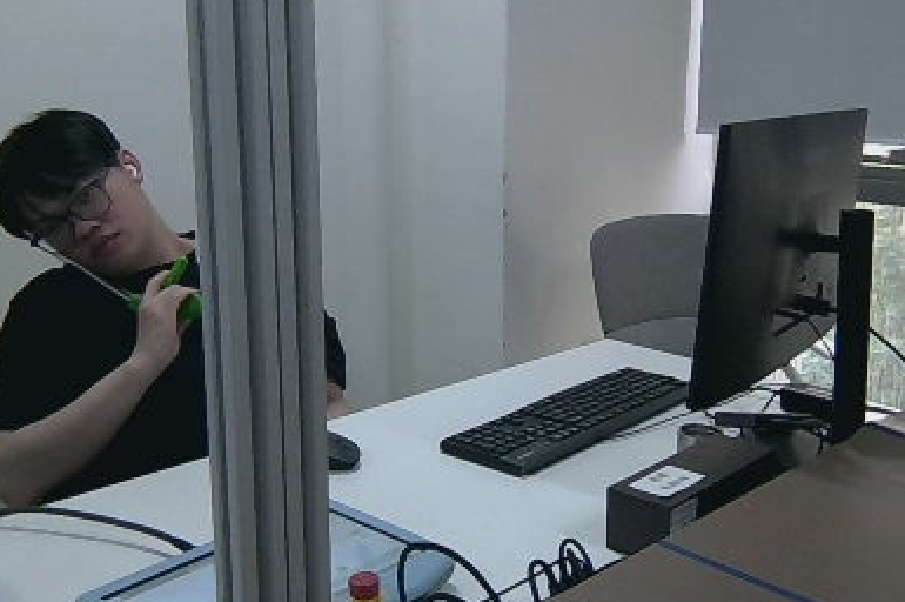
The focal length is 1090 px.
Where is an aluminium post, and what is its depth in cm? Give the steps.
Pixel: (264, 241)
Opposite edges: (199, 245), (321, 240)
Size in the image = √((321 - 199)² + (245 - 240)²) = 122 px
True size ≈ 6.6 cm
Depth = focal length × true size / size in the image = 1090 × 6.6 / 122 = 59.0 cm
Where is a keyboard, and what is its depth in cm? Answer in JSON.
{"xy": [567, 419], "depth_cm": 150.7}
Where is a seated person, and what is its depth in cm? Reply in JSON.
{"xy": [99, 370], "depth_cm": 154.3}
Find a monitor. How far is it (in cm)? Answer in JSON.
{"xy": [783, 255], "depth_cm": 130.6}
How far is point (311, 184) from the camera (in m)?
0.596
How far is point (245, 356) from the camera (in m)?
0.586
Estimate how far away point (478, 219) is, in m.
2.600
